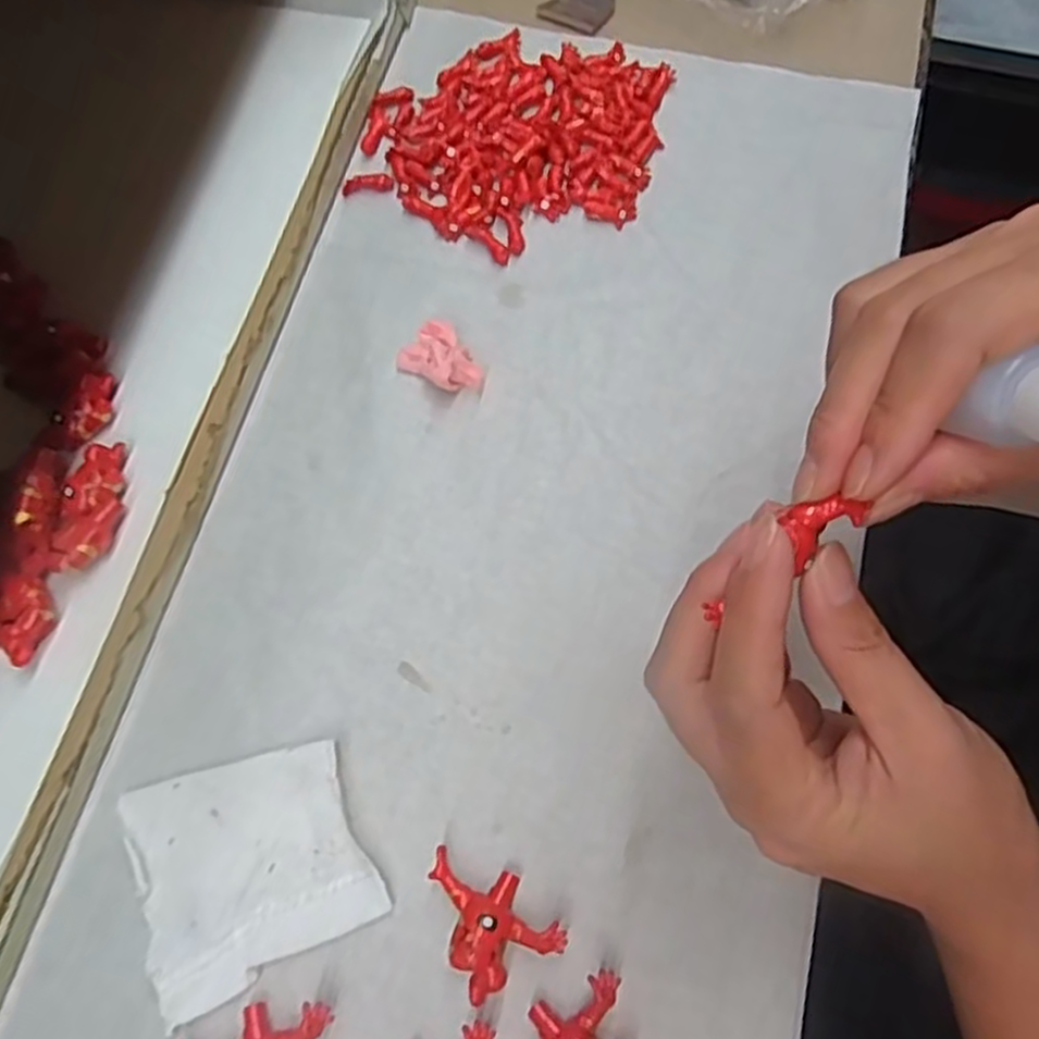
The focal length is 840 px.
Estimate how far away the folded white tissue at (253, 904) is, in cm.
28.2
